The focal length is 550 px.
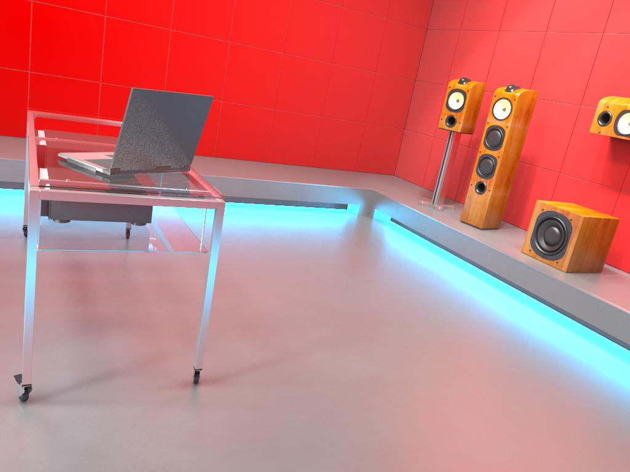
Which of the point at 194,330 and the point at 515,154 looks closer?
the point at 194,330

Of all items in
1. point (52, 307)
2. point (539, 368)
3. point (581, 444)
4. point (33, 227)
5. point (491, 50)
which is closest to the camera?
point (33, 227)

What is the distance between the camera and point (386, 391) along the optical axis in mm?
2107

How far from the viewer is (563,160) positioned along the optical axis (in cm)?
405

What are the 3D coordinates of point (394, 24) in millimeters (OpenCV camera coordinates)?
(772, -2048, 5288)

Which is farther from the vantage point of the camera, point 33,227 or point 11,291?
point 11,291

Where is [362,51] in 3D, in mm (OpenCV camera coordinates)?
(451, -1770, 5225)

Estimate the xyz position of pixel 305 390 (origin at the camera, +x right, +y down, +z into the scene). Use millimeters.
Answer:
(-35, 571, 2012)

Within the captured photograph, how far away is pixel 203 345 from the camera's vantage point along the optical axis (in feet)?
6.09

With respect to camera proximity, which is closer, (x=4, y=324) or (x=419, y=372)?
(x=4, y=324)

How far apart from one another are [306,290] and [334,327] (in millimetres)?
430

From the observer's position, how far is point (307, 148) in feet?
17.4

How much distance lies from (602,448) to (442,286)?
1.53 metres

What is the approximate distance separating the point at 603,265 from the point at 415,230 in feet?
5.01

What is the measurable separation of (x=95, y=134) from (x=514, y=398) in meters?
2.09

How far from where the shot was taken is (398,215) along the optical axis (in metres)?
4.50

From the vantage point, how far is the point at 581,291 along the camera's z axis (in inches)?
119

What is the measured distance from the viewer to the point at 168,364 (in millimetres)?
2013

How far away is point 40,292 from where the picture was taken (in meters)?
2.37

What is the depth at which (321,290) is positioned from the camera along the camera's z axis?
2.99 metres

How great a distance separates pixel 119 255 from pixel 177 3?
2426mm

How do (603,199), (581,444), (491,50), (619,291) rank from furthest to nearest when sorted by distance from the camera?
(491,50)
(603,199)
(619,291)
(581,444)

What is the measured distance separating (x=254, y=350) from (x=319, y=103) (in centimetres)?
346
